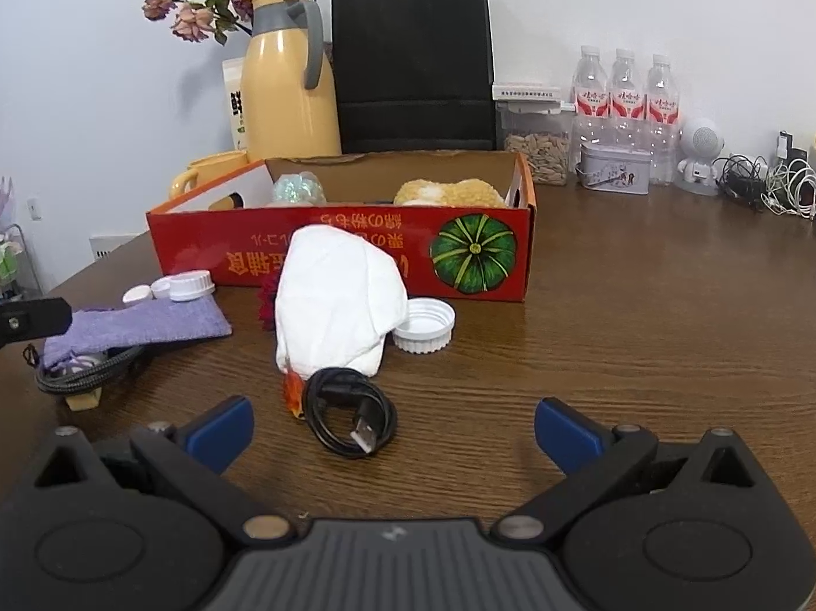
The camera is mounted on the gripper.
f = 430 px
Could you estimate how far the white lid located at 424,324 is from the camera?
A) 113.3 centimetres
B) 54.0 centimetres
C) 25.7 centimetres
C) 25.7 centimetres
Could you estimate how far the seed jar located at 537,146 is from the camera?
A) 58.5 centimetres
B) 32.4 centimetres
A) 58.5 centimetres
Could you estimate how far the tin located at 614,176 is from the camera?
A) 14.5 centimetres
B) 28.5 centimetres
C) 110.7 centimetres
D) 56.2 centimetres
D) 56.2 centimetres
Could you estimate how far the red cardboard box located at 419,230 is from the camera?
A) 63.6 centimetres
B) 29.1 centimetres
B) 29.1 centimetres
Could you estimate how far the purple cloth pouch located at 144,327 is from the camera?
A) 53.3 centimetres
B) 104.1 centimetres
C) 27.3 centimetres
C) 27.3 centimetres
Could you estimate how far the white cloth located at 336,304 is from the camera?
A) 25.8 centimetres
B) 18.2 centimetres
A) 25.8 centimetres
